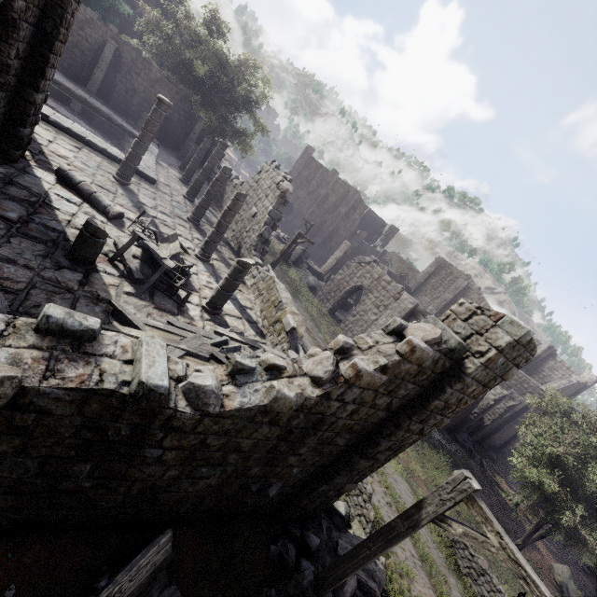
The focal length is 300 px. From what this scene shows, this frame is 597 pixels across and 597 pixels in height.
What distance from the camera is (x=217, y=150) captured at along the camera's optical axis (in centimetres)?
1688

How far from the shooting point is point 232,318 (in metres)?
10.7

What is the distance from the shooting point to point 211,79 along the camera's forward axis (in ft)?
83.1

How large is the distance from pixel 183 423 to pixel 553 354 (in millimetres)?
47872

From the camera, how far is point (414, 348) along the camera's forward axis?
4.99 meters

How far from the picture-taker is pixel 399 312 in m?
21.2

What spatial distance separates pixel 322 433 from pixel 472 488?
2488mm

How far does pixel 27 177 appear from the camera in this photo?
8.82m

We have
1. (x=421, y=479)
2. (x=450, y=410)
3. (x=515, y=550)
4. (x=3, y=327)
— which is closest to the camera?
(x=3, y=327)

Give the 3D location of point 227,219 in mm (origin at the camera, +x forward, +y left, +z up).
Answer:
(12055, 2882, 3183)

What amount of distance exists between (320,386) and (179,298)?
6.33 m

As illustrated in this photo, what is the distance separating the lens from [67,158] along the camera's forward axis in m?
11.6

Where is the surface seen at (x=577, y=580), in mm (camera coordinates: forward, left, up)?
(20375, -19070, -19261)

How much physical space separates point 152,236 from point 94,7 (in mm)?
29805

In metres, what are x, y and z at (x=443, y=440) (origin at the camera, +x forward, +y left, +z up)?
(21.56, -10.48, -10.28)

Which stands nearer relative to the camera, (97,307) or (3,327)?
(3,327)

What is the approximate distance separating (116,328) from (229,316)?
4294 mm

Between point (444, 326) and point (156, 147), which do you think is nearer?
point (444, 326)

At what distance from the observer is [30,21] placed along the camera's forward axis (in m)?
7.12

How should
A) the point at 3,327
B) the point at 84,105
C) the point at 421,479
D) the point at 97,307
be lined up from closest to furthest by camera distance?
1. the point at 3,327
2. the point at 97,307
3. the point at 421,479
4. the point at 84,105

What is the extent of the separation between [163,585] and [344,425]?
12.1 feet

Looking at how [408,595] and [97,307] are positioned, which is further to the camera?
[408,595]

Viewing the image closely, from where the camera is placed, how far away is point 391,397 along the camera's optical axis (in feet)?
19.0
